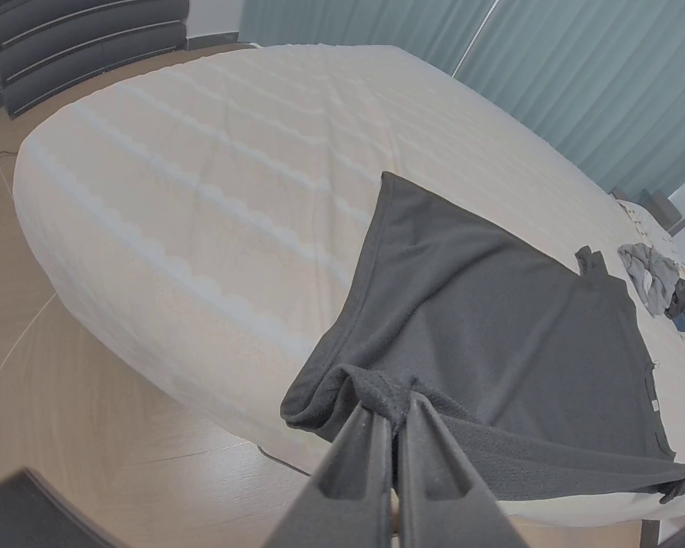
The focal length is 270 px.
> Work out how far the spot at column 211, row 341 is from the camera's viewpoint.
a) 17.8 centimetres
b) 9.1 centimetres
a) 17.8 centimetres
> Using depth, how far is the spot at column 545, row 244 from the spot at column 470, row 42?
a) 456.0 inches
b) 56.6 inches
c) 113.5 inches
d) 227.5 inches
b) 56.6 inches
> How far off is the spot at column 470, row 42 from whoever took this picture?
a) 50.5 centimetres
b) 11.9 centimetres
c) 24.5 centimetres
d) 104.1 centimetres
d) 104.1 centimetres
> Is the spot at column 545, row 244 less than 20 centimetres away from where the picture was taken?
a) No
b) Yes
a) No
